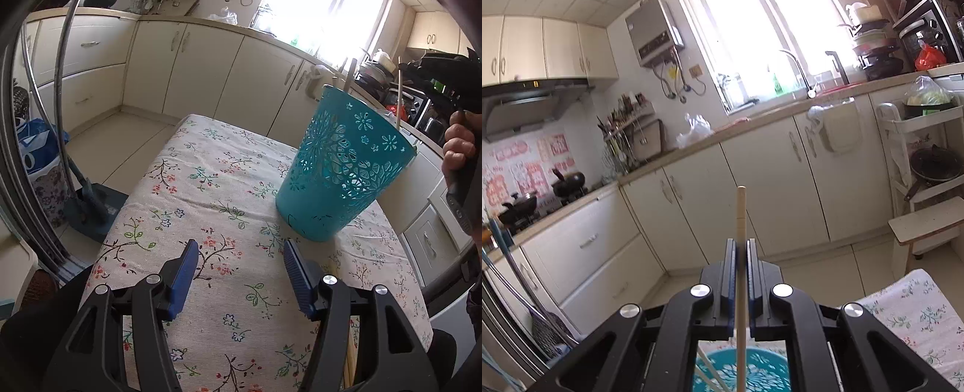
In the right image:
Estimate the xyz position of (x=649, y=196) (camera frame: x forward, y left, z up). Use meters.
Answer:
(1.342, 0.452, -0.009)

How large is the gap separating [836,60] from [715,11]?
1.00m

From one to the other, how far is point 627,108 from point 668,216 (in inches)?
40.07

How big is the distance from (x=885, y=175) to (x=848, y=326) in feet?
3.60

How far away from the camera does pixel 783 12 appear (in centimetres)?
118.4

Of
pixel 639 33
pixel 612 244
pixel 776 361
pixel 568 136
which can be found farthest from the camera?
pixel 568 136

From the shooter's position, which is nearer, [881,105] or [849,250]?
[881,105]

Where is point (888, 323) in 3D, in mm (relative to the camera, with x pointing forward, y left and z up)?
(239, -251, -202)

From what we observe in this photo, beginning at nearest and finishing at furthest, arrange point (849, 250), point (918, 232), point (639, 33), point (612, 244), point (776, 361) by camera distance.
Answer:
point (776, 361) < point (918, 232) < point (849, 250) < point (612, 244) < point (639, 33)

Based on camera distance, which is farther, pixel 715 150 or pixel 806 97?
pixel 806 97

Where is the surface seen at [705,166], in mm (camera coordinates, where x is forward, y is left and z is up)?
(1153, 92, 151)

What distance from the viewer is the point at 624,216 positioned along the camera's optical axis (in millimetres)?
1365

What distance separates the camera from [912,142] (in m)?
0.72

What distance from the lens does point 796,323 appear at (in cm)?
6.0

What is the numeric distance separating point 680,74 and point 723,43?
400 millimetres

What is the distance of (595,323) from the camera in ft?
3.01

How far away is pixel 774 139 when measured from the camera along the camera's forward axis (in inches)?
39.07

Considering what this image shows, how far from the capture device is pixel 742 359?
0.10 meters

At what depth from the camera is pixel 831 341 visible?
0.199 ft

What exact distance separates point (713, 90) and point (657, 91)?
47.5 centimetres

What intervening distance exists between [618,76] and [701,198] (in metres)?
1.45

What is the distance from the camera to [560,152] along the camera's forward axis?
148.7 centimetres

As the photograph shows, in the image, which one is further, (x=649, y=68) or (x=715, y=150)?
(x=649, y=68)
